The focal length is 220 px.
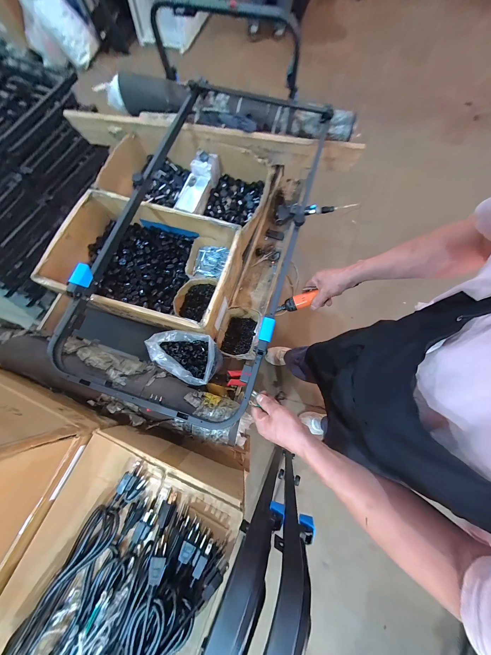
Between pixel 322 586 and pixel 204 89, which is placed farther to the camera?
pixel 322 586

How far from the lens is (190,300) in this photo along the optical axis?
76.5 cm

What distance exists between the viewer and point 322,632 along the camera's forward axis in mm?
1091

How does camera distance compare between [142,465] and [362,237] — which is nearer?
[142,465]

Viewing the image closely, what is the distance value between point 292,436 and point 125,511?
1.160ft

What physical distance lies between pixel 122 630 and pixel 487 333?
2.149 ft

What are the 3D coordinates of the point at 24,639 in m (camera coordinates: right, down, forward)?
(-0.362, 0.510, 0.365)

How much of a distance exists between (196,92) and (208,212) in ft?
1.40

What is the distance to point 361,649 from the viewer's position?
1.06 metres

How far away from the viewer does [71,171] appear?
5.387ft

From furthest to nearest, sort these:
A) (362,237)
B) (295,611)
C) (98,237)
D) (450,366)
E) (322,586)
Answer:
(362,237) > (322,586) > (98,237) > (295,611) > (450,366)

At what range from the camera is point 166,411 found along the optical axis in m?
0.49

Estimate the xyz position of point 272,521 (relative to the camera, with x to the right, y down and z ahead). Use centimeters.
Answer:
(5.4, 38.3, 44.0)

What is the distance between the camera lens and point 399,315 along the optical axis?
1.43 metres

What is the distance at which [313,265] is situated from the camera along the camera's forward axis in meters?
1.60

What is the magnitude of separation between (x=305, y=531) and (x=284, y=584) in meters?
0.12

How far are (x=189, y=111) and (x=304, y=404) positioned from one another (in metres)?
1.48

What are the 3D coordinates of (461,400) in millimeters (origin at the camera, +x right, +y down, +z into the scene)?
(233, 79, 241)

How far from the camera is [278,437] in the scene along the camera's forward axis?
0.43 metres

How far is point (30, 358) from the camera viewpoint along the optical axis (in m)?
0.56

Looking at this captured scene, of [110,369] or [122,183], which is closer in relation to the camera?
[110,369]

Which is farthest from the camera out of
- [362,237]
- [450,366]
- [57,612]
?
[362,237]

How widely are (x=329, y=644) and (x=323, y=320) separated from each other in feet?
5.36
